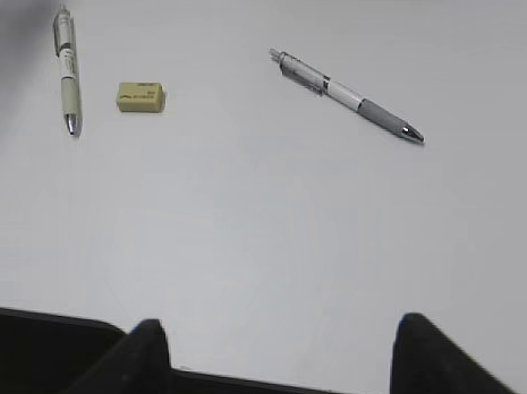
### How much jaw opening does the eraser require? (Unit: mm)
23 millimetres

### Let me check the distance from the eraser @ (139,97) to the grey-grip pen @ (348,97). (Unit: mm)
159 millimetres

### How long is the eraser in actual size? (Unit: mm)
36 millimetres

